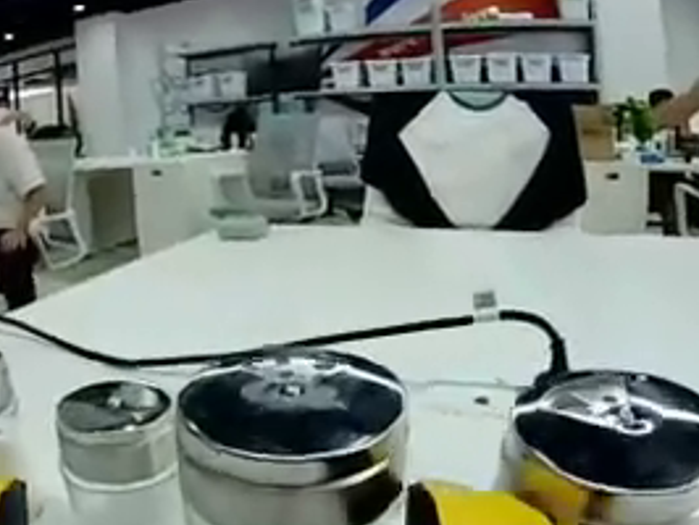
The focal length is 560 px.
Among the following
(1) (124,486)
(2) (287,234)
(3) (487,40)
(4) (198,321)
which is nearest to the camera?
(1) (124,486)

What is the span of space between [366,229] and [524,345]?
1.768 ft

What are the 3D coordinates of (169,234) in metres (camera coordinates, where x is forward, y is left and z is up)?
(3.214, 1.079, 0.165)

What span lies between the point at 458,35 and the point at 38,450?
4.977 m

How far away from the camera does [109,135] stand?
546.7 cm

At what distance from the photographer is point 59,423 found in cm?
16.6

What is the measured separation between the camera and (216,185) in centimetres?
310.7

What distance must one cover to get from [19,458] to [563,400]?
0.744ft

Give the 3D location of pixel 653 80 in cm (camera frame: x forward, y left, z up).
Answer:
(405.5, -268.0, 145.8)

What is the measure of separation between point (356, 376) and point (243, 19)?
580.2 cm

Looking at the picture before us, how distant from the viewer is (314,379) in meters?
0.130

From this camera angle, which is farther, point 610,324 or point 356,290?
point 356,290

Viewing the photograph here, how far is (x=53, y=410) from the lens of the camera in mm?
332

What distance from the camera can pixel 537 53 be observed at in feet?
14.224

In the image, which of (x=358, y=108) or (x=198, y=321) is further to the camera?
(x=358, y=108)

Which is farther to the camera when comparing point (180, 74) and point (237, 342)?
point (180, 74)

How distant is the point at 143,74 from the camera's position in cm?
559.9

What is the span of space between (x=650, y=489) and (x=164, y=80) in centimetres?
616.5

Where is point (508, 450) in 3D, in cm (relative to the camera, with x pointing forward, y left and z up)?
(11.2, -3.6, -4.0)

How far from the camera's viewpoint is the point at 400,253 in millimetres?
791

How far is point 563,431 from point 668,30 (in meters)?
5.258

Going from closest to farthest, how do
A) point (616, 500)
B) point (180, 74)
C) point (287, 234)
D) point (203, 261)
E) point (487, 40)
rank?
1. point (616, 500)
2. point (203, 261)
3. point (287, 234)
4. point (487, 40)
5. point (180, 74)

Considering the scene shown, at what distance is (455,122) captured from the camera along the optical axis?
1.134 metres
